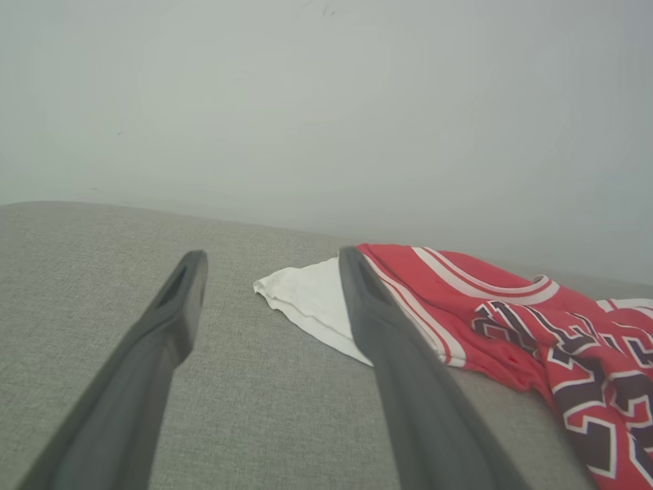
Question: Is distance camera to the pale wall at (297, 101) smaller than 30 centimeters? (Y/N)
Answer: N

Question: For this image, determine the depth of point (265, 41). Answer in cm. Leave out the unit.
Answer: 45.4

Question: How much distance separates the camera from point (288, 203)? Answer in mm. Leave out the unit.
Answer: 576

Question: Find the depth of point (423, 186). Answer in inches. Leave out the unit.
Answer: 22.4

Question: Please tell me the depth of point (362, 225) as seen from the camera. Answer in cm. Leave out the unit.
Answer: 60.1

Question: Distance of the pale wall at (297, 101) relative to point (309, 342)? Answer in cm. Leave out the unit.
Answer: 38.1

